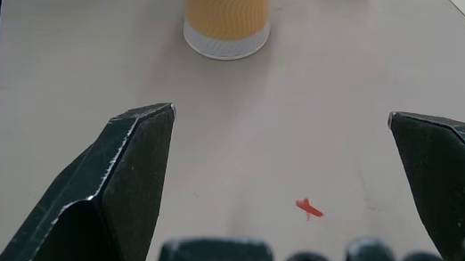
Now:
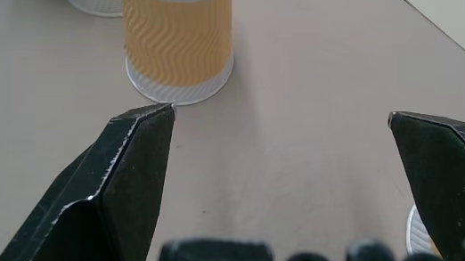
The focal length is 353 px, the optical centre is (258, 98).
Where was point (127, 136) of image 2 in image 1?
on the gripper
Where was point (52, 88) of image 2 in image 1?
[203, 228]
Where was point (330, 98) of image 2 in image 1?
out of view
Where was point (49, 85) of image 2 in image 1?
[201, 223]
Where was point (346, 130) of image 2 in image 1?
out of view
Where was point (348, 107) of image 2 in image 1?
out of view
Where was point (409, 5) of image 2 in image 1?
out of view
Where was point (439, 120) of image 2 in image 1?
on the gripper
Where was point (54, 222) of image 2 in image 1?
on the gripper
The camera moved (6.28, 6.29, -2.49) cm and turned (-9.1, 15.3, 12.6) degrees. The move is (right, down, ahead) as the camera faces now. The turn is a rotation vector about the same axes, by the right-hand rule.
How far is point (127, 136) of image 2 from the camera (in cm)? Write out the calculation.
In image 1: it moves with the camera, so can't triangulate
Depth by eye ≈ 7.0 cm
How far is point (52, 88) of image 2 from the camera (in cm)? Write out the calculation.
In image 1: (203, 228)
Lens distortion: small
Corrected for the turn = (203, 228) rotated by (9.1, -15.3, -12.6) degrees = (131, 193)
Parallax in y = 193 - 88 = 105 px
Pixels from centre = 193 - 98 = 95 px
Depth = (focal length * move down - pixels from centre * move ahead) / parallax = (353 * 6.29 - 95 * (-2.49)) / 105 = (2220.37 - (-236.55)) / 105 = 2456.92 / 105 = 23.4 cm
